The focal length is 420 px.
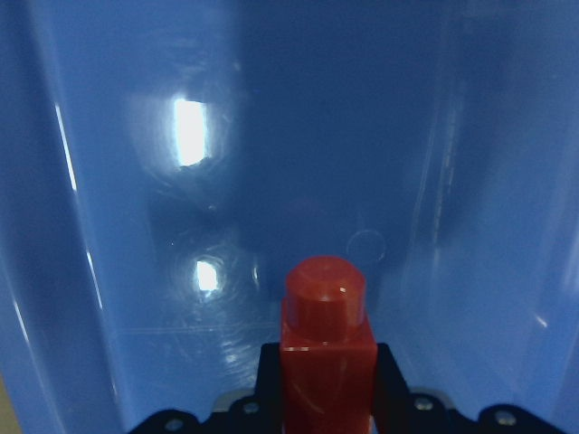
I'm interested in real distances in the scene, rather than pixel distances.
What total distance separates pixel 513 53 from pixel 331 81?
0.07 m

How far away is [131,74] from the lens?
13.5cm

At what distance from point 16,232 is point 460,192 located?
0.16 m

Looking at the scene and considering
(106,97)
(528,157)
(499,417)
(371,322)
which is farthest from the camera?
(371,322)

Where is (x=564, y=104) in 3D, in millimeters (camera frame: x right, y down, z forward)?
(102, -43, 156)

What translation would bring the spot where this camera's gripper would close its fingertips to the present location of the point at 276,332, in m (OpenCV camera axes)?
(-0.019, -0.008, 0.021)

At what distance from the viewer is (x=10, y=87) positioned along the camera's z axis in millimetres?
122

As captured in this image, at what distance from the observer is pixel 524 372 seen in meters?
0.21

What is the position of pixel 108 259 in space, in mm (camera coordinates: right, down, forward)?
(-69, 15, 158)

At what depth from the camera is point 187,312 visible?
0.17m

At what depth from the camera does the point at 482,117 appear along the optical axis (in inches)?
6.09

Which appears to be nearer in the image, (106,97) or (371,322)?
(106,97)

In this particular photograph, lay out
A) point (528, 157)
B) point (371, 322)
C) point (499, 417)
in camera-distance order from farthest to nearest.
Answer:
point (371, 322) → point (528, 157) → point (499, 417)

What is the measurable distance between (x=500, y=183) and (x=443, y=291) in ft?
0.17

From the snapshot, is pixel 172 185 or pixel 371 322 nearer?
pixel 172 185

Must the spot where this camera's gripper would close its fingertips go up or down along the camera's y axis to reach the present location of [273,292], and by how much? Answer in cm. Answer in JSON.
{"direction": "up", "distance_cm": 2.7}

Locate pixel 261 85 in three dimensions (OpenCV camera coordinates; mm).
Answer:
(-10, -45, 141)

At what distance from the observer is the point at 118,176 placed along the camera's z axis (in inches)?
5.79

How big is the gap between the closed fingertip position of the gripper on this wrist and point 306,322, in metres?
0.03

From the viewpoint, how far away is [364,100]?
147 mm

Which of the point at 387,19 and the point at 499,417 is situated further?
the point at 387,19

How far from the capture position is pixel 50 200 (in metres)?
0.14

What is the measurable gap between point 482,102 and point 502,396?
0.15m

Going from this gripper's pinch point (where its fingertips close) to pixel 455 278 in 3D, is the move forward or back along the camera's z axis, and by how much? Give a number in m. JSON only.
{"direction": "forward", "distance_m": 0.021}

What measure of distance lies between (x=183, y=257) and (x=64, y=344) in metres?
0.05

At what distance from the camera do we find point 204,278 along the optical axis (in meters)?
0.17
